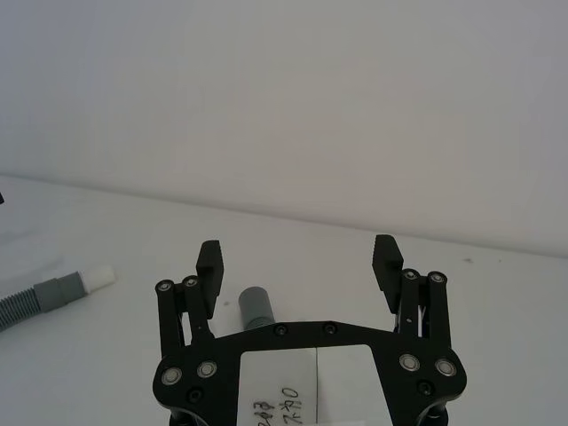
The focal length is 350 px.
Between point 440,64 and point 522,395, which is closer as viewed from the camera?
point 522,395

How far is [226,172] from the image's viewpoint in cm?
49.0

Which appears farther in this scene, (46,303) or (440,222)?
(440,222)

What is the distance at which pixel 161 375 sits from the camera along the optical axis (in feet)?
0.354

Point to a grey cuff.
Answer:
(256,306)

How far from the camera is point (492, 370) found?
298 mm

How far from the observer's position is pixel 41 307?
317 millimetres

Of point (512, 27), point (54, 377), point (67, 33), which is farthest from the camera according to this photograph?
point (67, 33)

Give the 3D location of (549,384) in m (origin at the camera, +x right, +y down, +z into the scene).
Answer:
(0.222, 0.145, 0.290)

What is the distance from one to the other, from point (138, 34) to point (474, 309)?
0.495m

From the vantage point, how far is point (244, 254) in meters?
0.414

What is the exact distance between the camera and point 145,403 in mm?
262

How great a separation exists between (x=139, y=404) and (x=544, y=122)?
47.8cm

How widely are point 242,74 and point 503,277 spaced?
387mm

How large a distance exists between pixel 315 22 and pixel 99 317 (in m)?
0.371

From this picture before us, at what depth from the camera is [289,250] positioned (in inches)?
16.67

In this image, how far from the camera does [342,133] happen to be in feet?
1.405

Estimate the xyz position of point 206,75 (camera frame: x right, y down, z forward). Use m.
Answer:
(-0.098, -0.169, 0.428)
